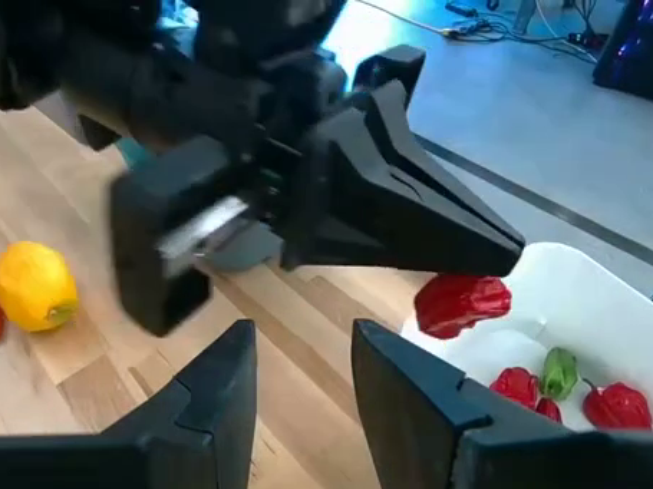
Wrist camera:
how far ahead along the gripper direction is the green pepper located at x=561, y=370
14.6 centimeters
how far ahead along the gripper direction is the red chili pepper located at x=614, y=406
12.4 centimeters
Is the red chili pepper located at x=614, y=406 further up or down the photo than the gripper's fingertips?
down
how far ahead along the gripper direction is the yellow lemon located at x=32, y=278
19.5 centimeters
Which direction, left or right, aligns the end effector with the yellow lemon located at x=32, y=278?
left
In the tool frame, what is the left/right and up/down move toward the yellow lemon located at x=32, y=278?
left: 17.2 centimeters and down: 6.7 centimeters
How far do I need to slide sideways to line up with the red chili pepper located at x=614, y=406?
right: 18.7 centimeters
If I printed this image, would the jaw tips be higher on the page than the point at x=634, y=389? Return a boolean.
true
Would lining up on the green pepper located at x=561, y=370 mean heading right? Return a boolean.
true
